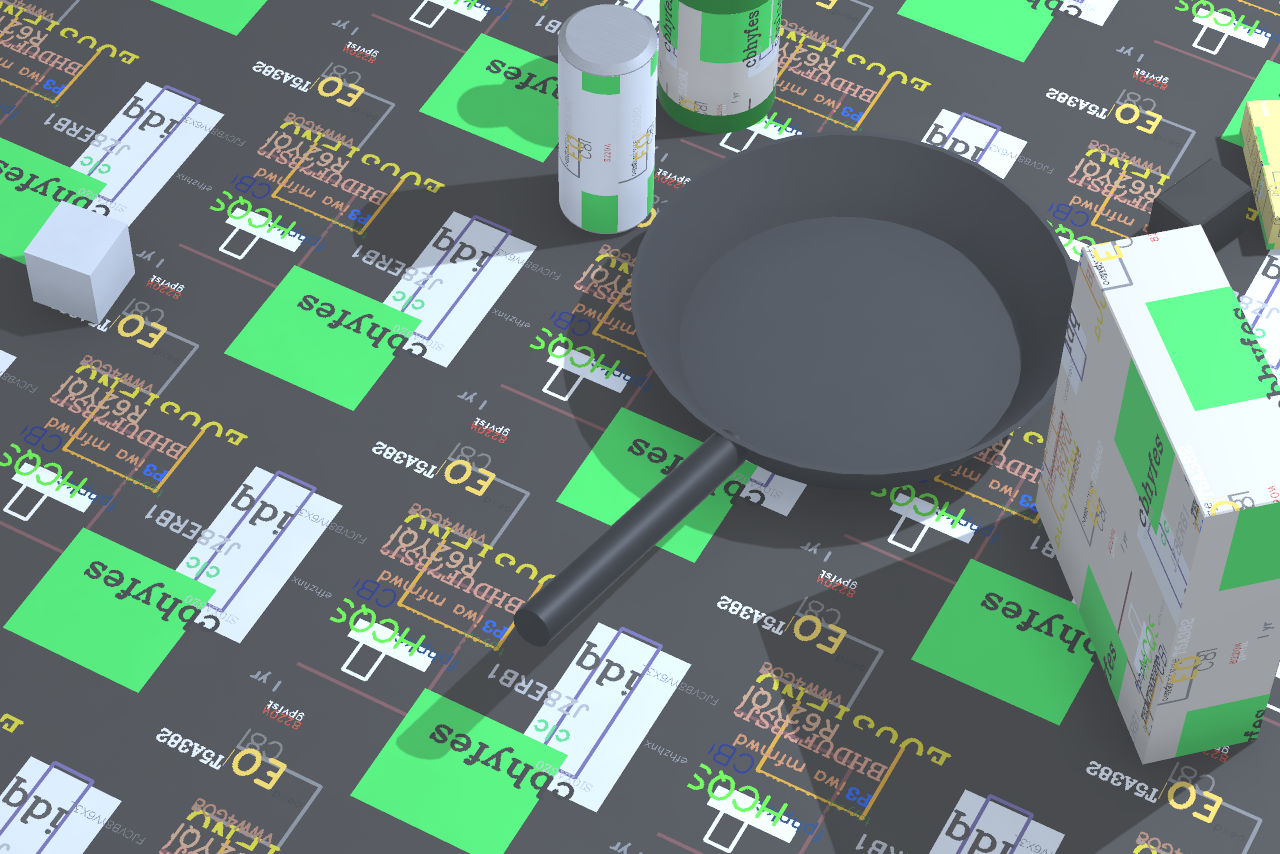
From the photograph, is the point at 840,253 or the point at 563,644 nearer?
the point at 563,644

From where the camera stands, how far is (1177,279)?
157.7 centimetres

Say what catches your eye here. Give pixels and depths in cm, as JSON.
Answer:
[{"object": "can", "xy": [607, 117], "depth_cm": 178.4}, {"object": "box", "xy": [1168, 491], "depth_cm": 153.3}]

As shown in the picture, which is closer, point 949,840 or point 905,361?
point 949,840

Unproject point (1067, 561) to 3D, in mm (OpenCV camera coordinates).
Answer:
(219, 69, 1712)

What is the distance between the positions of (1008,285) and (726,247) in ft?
0.514

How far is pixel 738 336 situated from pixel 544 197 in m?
0.149

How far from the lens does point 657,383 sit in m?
1.798

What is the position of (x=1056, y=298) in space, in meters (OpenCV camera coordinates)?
(0.224, -0.069, 1.796)

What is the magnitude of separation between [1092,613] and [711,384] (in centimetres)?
24.7

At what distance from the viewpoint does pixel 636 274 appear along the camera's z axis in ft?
5.860

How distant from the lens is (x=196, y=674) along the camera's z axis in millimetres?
1678

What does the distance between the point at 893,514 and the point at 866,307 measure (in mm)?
138

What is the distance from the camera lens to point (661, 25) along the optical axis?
1.879 metres

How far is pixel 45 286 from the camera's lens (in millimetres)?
1811

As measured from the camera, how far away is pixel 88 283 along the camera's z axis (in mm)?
1792

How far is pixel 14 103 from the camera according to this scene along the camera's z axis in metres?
1.918
